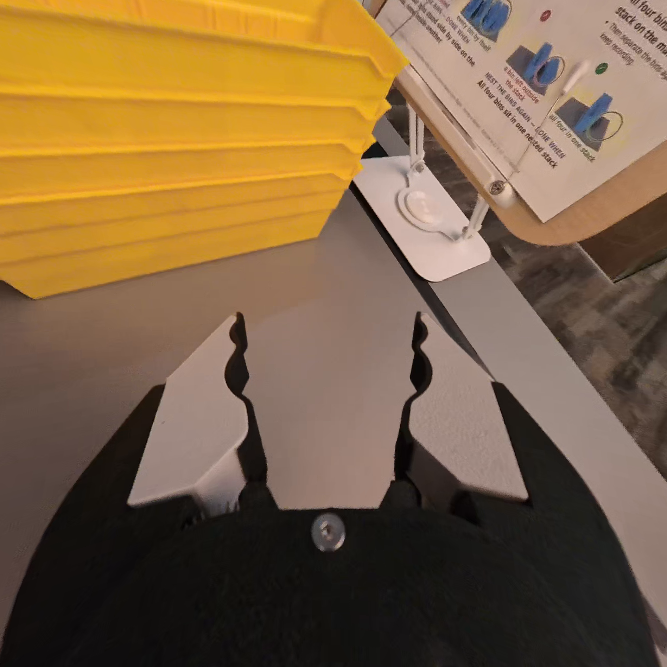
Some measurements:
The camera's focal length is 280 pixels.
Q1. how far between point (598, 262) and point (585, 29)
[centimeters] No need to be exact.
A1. 254 cm

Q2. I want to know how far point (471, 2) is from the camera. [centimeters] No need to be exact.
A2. 25 cm

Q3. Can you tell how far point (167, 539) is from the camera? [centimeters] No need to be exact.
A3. 5 cm

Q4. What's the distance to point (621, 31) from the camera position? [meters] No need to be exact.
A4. 0.20 m

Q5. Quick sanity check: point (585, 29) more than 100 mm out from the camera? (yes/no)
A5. yes

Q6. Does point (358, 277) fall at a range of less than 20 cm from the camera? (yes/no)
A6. no

